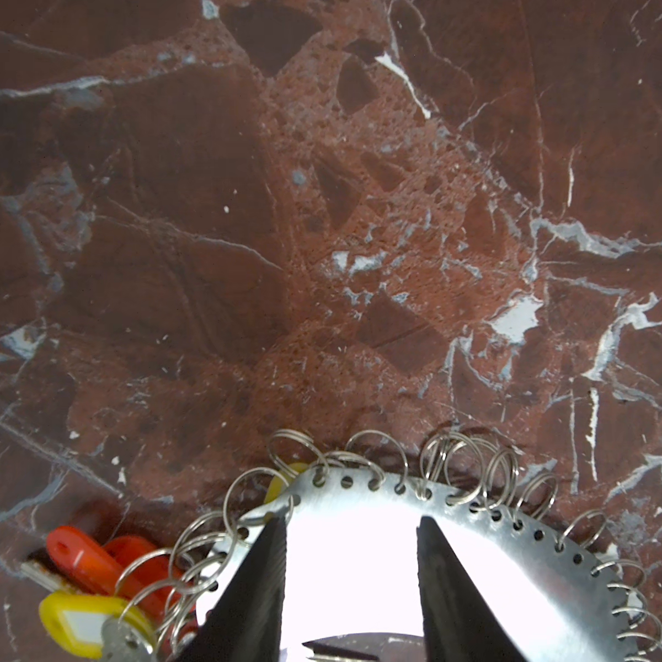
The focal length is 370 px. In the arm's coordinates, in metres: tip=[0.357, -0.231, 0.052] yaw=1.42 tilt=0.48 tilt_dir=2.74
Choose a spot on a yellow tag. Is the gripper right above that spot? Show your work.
Yellow tag: at (74, 617)
Going straight down, the gripper lands at: (334, 488)
Offset right in the image ≈ -0.083 m
Offset up in the image ≈ -0.035 m
Image right, in the arm's axes = (cos(yaw), sin(yaw)) = (cos(1.42), sin(1.42)) = (0.150, 0.989)
Image up, in the arm's axes = (-sin(yaw), cos(yaw)) = (-0.989, 0.150)
Move = offset right * image right + offset up * image up = -0.083 * (0.150, 0.989) + (-0.035) * (-0.989, 0.150) = (0.022, -0.087) m
Goal = tip + move = (0.357, -0.231) + (0.022, -0.087) = (0.379, -0.318) m
Length of the move = sqrt(0.022^2 + (-0.087)^2) = 0.090 m
Lined up (within 0.02 m)? 0.090 >= 0.02, so no
